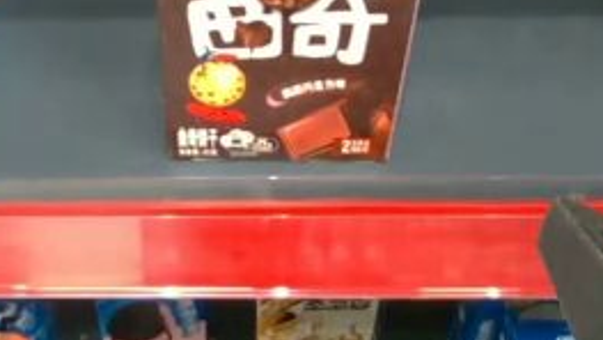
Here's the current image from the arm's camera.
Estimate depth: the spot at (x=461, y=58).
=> ~0.373 m
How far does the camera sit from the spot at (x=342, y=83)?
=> ~0.290 m
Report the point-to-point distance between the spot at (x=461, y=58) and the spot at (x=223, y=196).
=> ~0.144 m
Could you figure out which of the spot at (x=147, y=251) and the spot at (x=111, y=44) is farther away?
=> the spot at (x=111, y=44)
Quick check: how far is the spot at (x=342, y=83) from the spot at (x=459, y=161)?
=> ~0.063 m
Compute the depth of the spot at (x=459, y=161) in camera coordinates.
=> ~0.319 m
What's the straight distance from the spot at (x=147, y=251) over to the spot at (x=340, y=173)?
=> ~0.083 m
